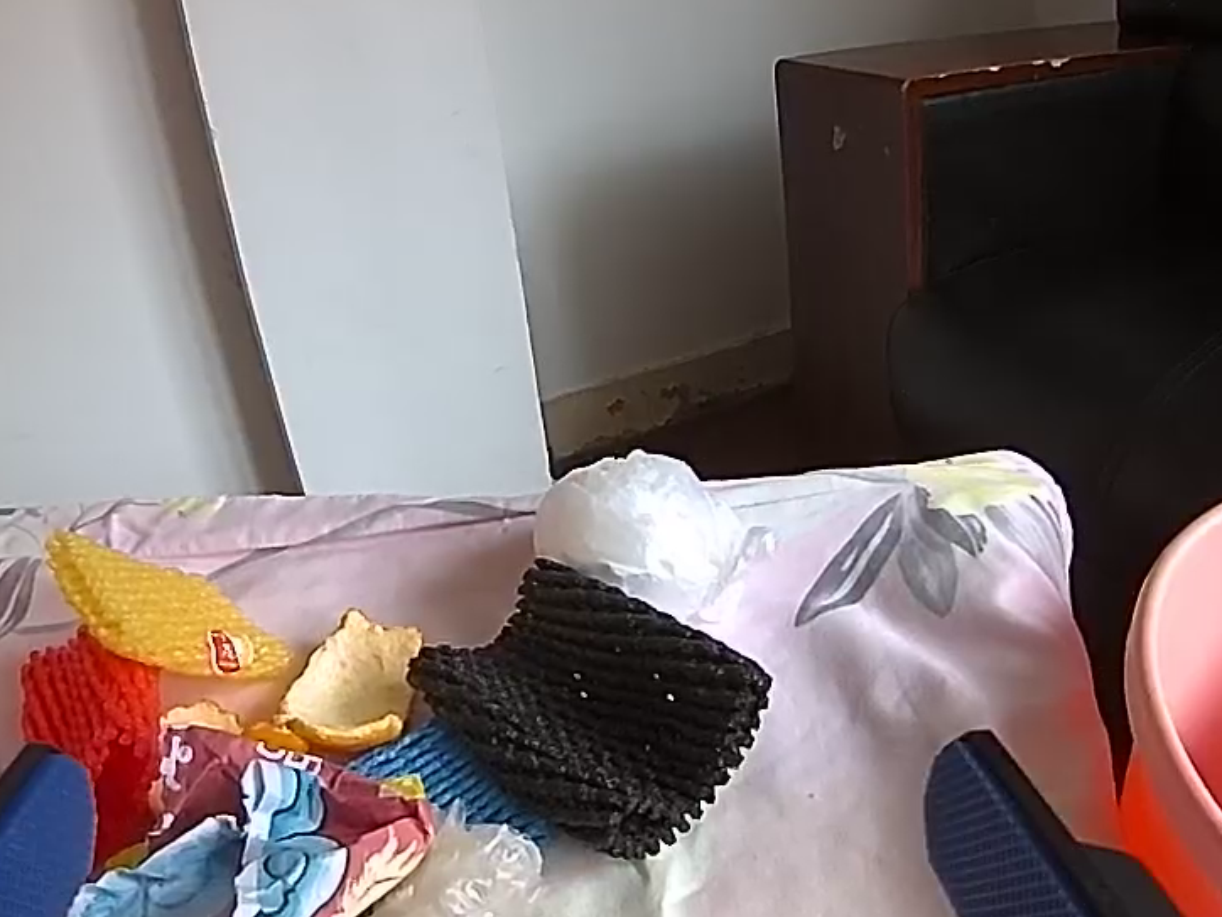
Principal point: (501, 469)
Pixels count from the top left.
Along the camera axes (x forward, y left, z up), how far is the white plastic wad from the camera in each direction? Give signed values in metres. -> 0.312, -0.040, -0.021
